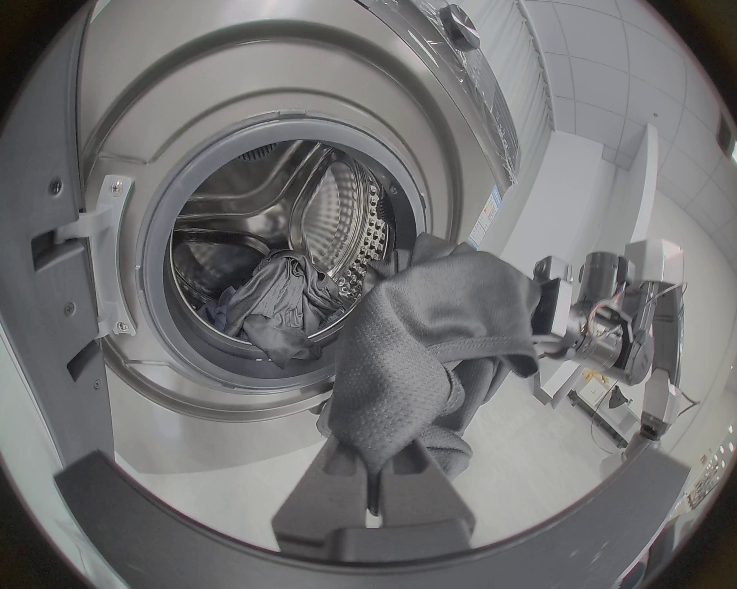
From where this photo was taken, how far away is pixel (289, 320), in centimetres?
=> 35.0 cm
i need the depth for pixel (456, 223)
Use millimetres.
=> 271 mm
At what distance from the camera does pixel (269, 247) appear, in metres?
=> 0.401 m
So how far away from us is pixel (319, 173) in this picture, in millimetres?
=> 383 mm
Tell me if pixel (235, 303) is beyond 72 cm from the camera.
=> No
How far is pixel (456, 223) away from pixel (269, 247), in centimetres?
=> 36.9 cm
